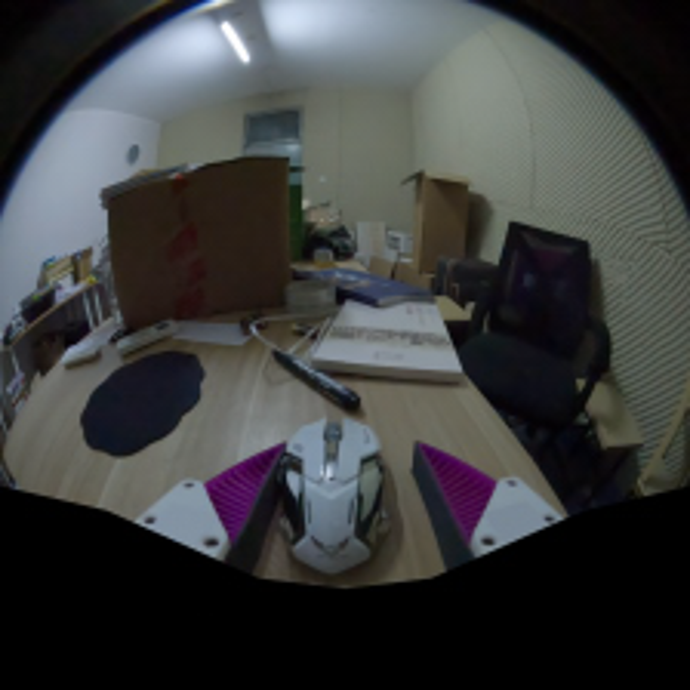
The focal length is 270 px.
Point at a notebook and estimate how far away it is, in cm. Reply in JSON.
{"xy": [411, 340], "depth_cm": 35.7}
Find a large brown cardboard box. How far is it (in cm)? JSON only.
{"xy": [207, 241], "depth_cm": 44.4}
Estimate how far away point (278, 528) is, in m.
0.144
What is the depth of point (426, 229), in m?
1.851
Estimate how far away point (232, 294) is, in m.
0.504
